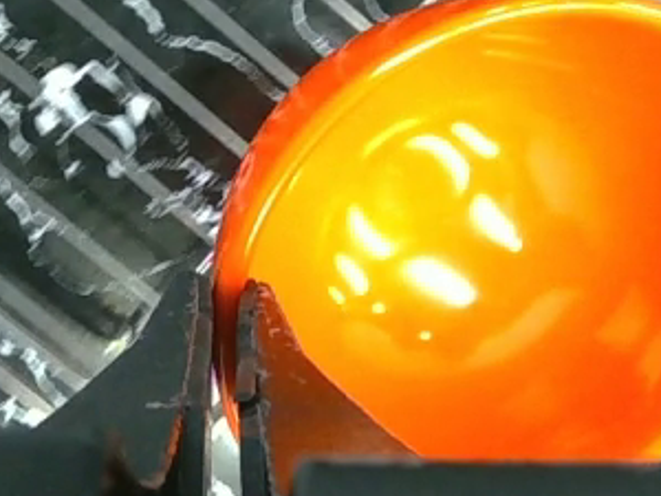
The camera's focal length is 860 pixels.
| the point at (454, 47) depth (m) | 0.157 |
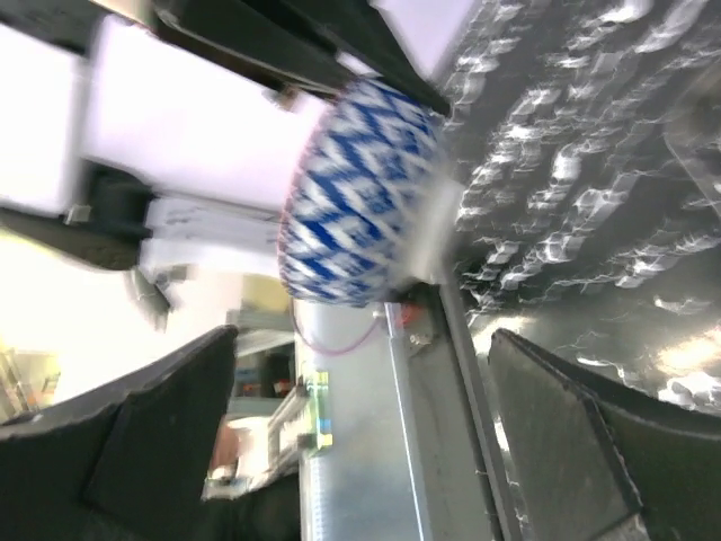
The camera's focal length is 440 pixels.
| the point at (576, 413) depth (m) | 0.086 |
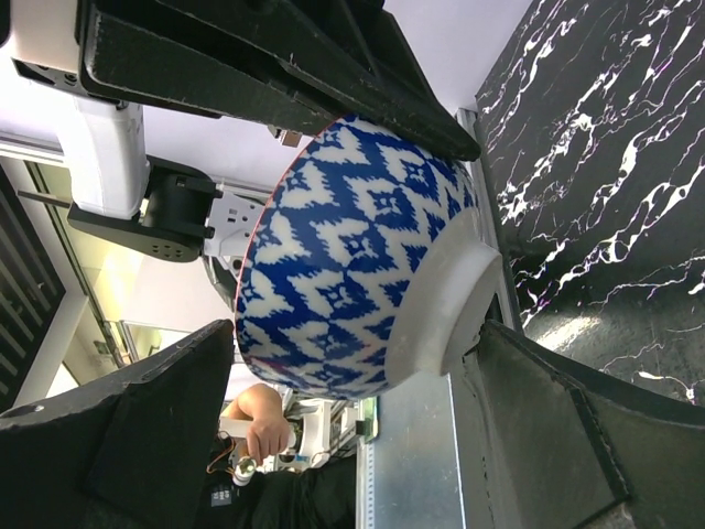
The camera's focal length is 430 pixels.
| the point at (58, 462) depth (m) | 0.062 |
